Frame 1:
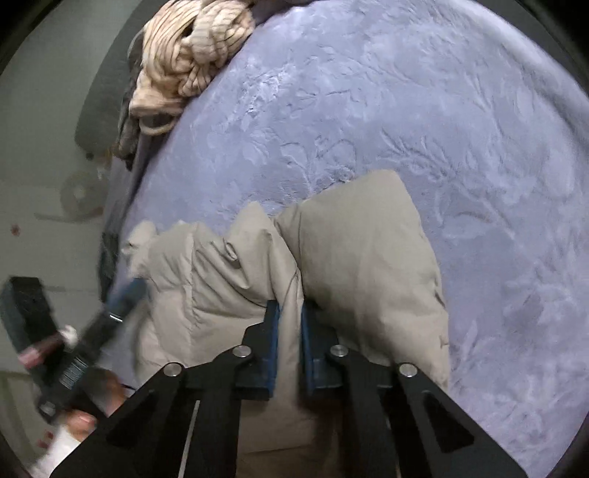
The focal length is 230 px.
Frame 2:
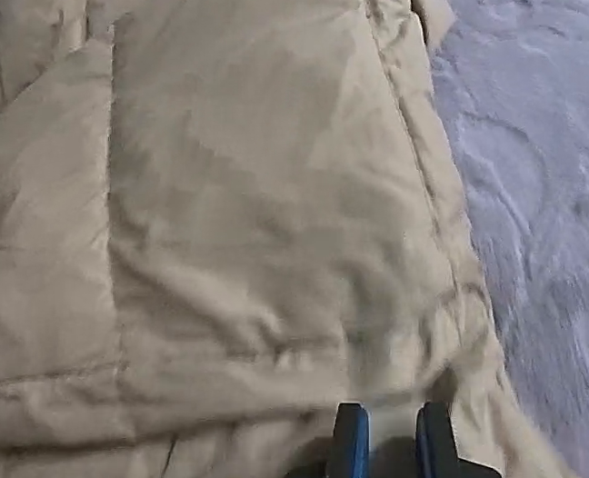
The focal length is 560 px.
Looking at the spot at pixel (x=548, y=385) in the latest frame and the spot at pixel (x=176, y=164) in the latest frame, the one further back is the spot at pixel (x=176, y=164) in the latest frame.
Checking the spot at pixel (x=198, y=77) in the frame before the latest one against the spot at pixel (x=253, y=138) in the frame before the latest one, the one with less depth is the spot at pixel (x=253, y=138) in the frame before the latest one.
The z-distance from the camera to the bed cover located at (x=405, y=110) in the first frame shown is 15 centimeters.
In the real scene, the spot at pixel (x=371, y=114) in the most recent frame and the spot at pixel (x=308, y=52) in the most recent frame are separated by 3 centimeters, point to point.
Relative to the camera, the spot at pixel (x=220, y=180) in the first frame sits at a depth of 30 centimeters.
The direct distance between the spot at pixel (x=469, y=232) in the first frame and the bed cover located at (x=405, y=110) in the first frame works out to 11 centimeters.
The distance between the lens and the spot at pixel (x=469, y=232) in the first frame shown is 12 centimeters.
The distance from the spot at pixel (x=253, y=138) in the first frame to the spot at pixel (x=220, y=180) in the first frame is 8 centimeters.
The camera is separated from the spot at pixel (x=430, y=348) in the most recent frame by 12 centimeters.
